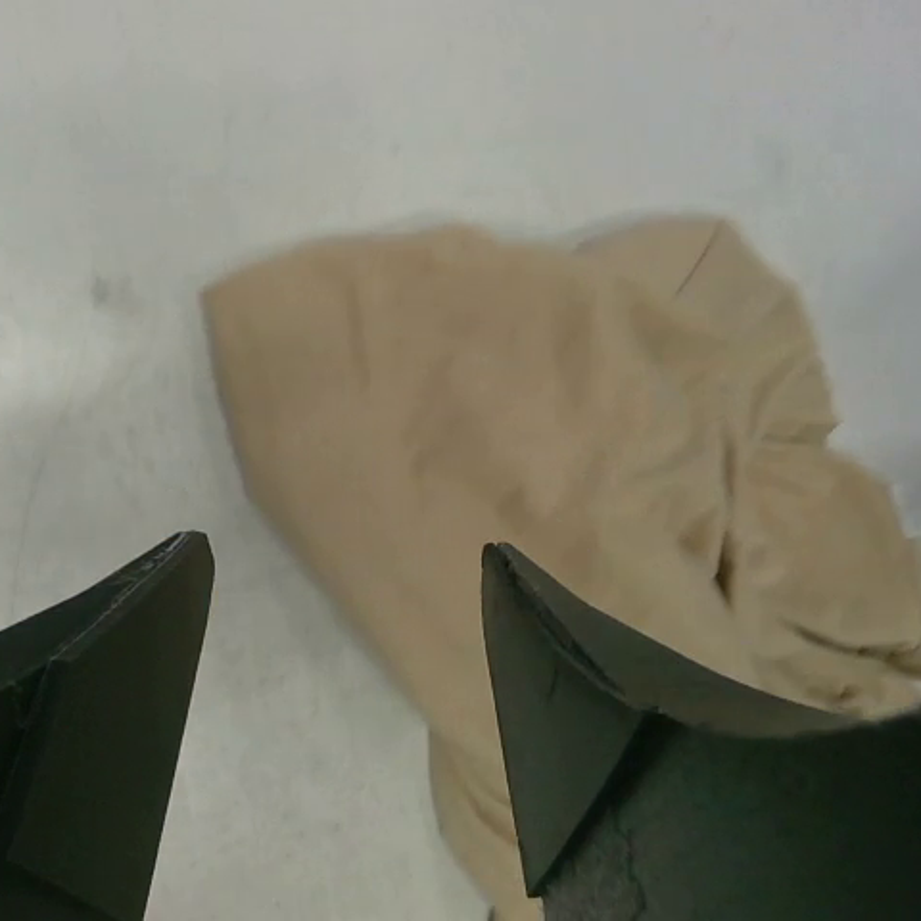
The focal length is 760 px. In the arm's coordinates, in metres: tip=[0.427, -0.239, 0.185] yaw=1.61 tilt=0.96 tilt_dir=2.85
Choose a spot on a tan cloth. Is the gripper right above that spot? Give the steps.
Tan cloth: pixel (609, 407)
Where the gripper would land: (179, 510)
Gap right in the picture ≈ 0.211 m
Gap up in the picture ≈ 0.050 m
Picture right, in the arm's axes = (cos(yaw), sin(yaw)) = (cos(1.61), sin(1.61)) = (-0.039, 0.999)
Picture up, in the arm's axes = (-sin(yaw), cos(yaw)) = (-0.999, -0.039)
Move = gap right × picture right + gap up × picture up = 0.211 × (-0.039, 0.999) + 0.050 × (-0.999, -0.039) = (-0.058, 0.209) m
Target = tip + move = (0.427, -0.239) + (-0.058, 0.209) = (0.369, -0.030) m
Length of the move = √((-0.058)² + 0.209²) = 0.217 m
Lined up (within 0.02 m)? 0.217 ≥ 0.02, so no
